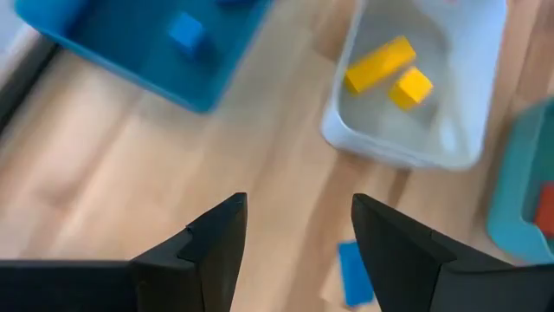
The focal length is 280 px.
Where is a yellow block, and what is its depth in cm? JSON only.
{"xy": [393, 55], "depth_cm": 32.4}
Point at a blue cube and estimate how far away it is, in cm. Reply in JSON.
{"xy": [187, 33], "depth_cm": 28.5}
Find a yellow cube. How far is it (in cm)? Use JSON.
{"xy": [412, 87], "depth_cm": 30.9}
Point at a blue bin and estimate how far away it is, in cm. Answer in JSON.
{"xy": [528, 164], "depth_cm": 28.8}
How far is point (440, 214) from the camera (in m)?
0.322
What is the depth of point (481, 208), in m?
0.329
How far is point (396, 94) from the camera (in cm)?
32.1
